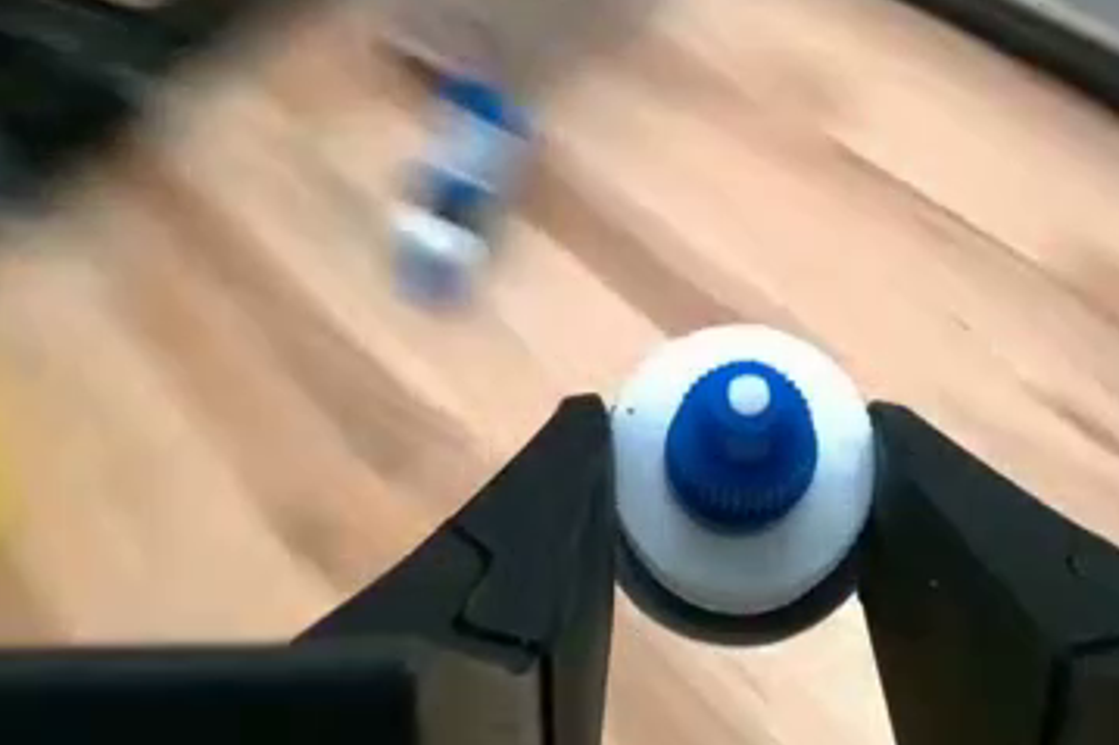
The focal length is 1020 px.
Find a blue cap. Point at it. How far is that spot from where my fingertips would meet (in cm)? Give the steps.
Where the fingertips would meet: at (741, 445), depth ≈ 10.9 cm
Blue cap: at (740, 434), depth ≈ 8.7 cm
Forward = object depth − fingertip depth = 8.7 − 10.9 = -2.2 cm
Right of the fingertips ≈ -0.2 cm
Down from the fingertips ≈ -0.5 cm
Distance = √(forward² + right² + down²) = √((-2.2)² + (-0.2)² + (-0.5)²) = 2.3 cm
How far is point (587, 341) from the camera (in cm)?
45.2
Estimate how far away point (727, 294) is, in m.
0.46
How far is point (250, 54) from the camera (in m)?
0.59
